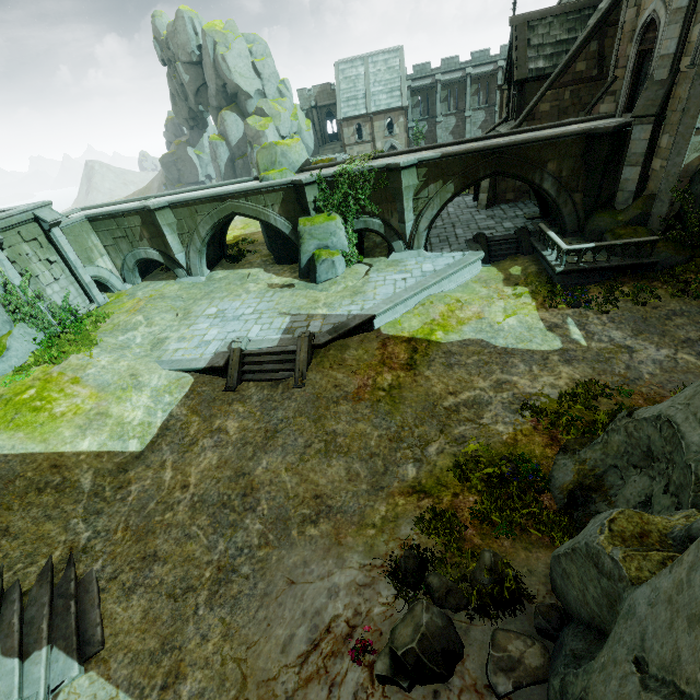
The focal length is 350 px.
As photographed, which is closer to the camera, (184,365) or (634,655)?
(634,655)

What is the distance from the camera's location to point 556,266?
16266 millimetres

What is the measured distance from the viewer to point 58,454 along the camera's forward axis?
11453mm

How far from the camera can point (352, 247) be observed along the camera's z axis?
786 inches

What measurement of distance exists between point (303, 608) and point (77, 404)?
1125cm

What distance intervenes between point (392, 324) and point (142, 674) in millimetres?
13479

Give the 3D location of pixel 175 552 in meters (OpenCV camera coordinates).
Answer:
(-4.64, 5.40, 9.31)

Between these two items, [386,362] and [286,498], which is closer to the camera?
[286,498]

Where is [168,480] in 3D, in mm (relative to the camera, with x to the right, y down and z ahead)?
(-5786, 4178, 11188)

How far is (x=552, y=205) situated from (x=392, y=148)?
110 ft

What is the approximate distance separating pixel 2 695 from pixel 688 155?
26273 millimetres

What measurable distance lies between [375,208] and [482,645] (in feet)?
60.5

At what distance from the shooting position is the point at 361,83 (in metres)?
43.7

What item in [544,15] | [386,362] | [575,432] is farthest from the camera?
[544,15]

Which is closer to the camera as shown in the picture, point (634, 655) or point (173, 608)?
point (634, 655)

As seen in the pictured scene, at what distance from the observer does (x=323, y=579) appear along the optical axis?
8047mm

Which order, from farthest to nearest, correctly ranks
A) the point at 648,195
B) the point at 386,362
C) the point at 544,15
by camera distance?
1. the point at 544,15
2. the point at 648,195
3. the point at 386,362

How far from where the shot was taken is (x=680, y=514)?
13.3 ft

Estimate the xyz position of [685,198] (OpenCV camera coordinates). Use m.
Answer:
(14.34, -6.48, 14.98)

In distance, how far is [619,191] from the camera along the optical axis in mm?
17094

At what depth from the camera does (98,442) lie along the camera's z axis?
1200 centimetres

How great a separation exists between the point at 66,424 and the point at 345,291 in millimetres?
12598

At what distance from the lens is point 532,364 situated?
13.1m
